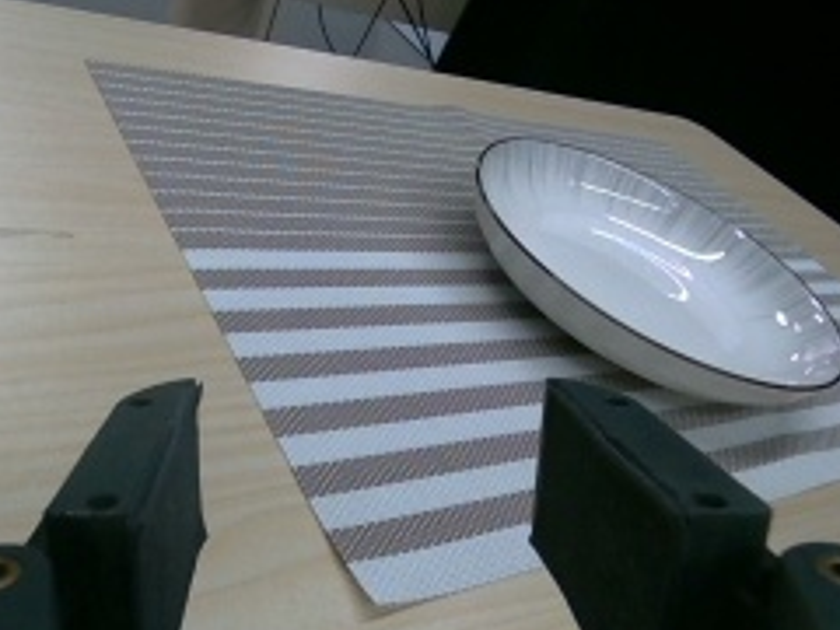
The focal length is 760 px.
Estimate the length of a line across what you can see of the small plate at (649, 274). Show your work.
Physical span ≈ 17.0 cm
Edge pixels: (477, 183), (835, 382)
Span in the image = √((835 - 477)² + (382 - 183)²) = 410 px
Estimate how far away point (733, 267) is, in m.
0.391
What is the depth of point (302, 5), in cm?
199.9
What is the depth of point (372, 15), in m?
2.012
